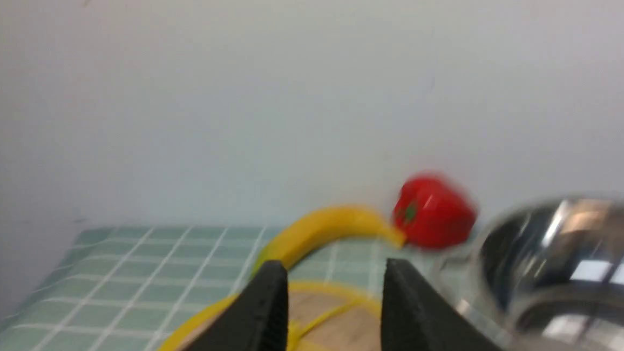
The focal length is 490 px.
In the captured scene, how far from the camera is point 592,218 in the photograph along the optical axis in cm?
41.7

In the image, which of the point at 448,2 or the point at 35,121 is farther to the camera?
the point at 35,121

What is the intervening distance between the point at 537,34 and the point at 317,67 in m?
0.23

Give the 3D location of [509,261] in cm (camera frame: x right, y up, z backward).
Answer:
(16.9, -7.4, -41.4)

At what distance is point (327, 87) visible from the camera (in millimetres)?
537

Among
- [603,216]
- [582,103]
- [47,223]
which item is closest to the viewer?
[603,216]

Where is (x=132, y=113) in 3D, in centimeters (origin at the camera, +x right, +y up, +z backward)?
(-20.6, 7.2, -56.9)

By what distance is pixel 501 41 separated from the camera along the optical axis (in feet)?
1.65

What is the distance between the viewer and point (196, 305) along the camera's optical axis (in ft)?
1.46

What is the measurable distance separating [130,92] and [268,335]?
0.53 metres

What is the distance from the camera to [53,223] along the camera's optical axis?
0.65 m

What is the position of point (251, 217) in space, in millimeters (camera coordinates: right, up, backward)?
(-76, -54, -617)

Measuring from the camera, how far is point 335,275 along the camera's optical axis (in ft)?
1.53

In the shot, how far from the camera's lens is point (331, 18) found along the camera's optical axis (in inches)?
19.76

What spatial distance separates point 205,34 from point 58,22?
0.519 feet

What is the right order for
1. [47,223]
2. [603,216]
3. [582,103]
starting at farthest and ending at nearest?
1. [47,223]
2. [582,103]
3. [603,216]

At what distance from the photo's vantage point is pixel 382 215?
580 mm

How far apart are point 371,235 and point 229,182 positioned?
18.9cm

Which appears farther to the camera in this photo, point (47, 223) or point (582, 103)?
point (47, 223)

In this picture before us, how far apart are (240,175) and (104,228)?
175 mm

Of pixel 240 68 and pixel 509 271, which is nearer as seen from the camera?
pixel 509 271

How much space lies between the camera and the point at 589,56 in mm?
501

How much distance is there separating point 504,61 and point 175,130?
1.230 ft
